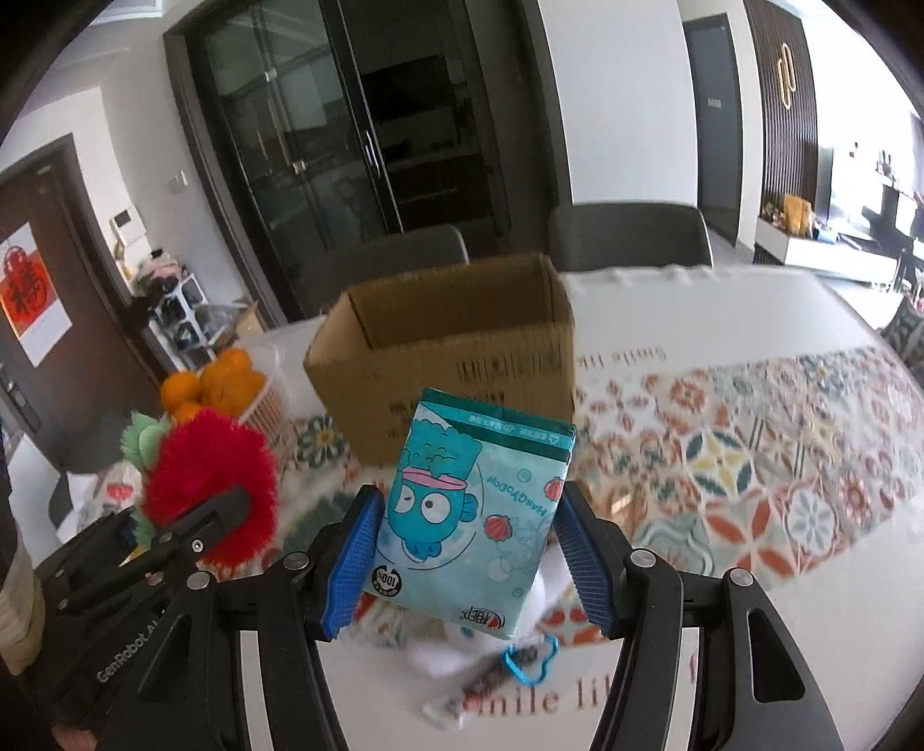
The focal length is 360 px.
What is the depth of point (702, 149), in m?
2.155
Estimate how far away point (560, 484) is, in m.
0.096
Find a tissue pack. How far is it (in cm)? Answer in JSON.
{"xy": [479, 478], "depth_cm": 9.9}
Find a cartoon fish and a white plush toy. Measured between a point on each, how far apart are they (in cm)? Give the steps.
Cartoon fish: at (428, 506), depth ~ 9.8 cm
White plush toy: at (434, 658), depth ~ 21.0 cm
Offset across the image ~ 16.0 cm
Depth offset = 21.0 - 9.8 = 11.2 cm
Distance = sqrt(offset across the image**2 + depth offset**2) = sqrt(16.0**2 + 11.2**2) = 19.5 cm
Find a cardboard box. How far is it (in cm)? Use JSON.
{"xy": [521, 342], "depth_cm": 26.2}
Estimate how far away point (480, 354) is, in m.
0.271
